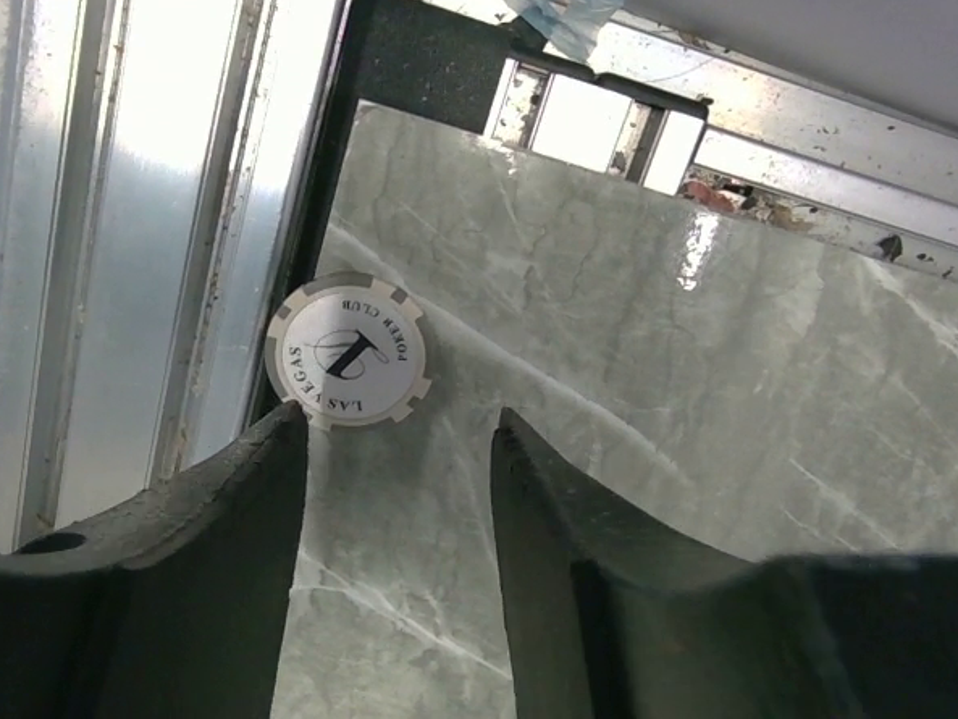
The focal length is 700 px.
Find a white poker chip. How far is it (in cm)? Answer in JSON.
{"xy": [346, 338], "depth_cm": 16.6}
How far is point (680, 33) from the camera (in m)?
0.198
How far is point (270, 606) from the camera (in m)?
0.113
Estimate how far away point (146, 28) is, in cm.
14.1
